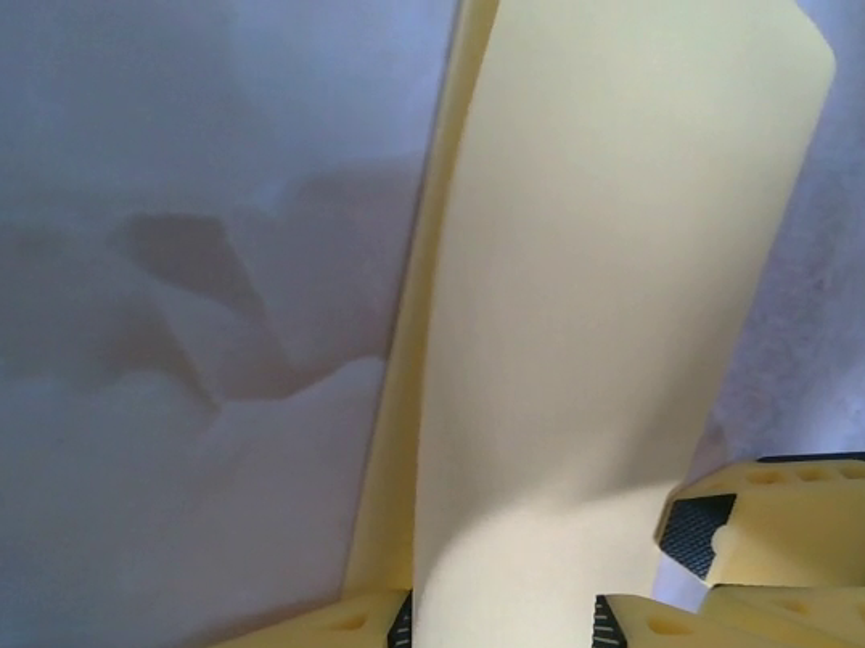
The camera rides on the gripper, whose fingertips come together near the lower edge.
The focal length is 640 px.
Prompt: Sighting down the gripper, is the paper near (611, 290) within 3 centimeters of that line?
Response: no

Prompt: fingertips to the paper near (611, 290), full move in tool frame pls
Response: right: 1.8 centimeters, then up: 3.9 centimeters, then forward: 3.9 centimeters

